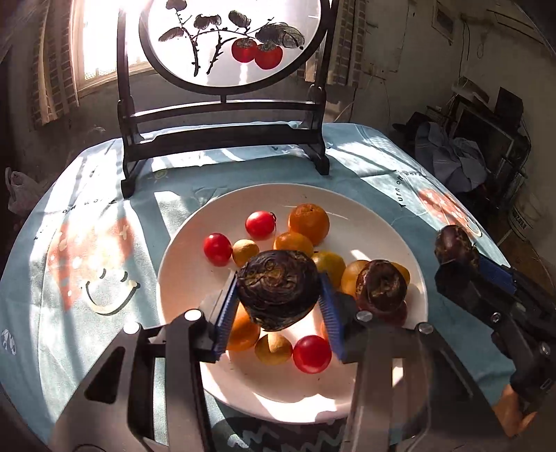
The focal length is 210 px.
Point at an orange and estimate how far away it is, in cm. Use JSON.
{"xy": [309, 220], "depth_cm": 22.0}
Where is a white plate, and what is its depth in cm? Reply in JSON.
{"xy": [280, 393], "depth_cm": 12.2}
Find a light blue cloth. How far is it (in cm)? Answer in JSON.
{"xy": [369, 173], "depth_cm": 37.5}
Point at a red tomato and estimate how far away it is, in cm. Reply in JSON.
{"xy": [311, 350], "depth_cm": 12.9}
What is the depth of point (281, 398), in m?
0.116
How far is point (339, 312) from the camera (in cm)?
8.2
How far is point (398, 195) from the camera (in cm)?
32.9
